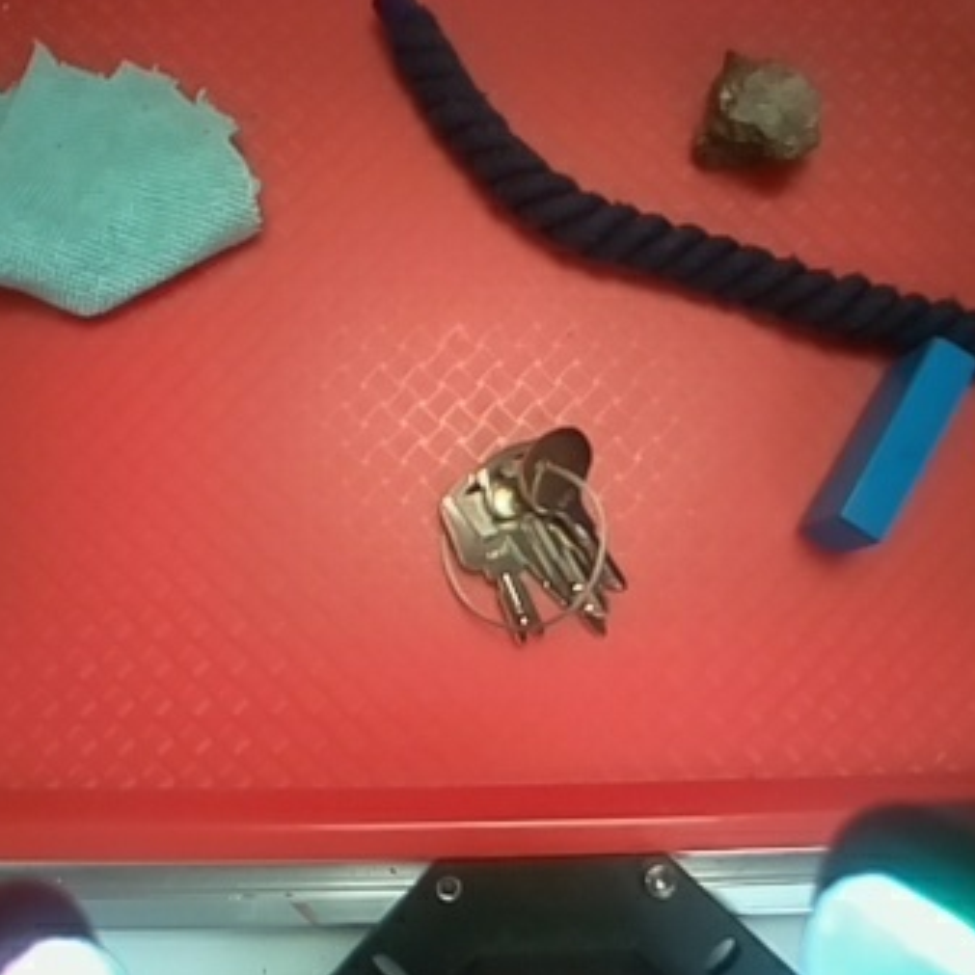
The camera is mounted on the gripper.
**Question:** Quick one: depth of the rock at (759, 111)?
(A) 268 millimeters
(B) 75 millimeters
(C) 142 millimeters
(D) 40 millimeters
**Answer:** A

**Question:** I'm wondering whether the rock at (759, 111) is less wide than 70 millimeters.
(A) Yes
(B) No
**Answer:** A

